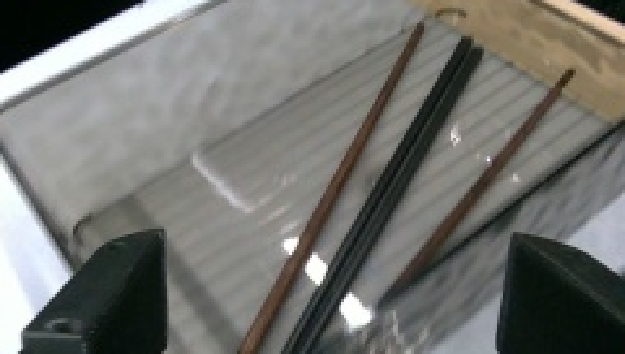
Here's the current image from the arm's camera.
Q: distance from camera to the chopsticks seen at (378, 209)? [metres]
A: 0.259
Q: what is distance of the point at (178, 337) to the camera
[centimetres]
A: 22.8
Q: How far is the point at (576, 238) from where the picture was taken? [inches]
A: 9.8
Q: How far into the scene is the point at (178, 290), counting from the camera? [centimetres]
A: 24.1
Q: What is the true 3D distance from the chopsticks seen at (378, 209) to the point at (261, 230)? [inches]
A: 2.1
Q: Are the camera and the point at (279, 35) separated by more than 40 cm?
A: No
